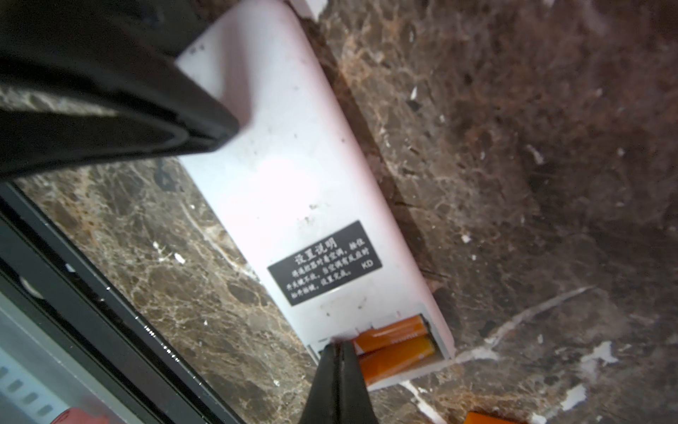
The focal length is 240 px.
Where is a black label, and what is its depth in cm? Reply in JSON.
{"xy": [337, 259], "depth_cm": 7.9}
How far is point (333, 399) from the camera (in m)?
0.066
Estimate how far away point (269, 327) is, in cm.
11.5
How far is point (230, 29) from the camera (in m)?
0.065
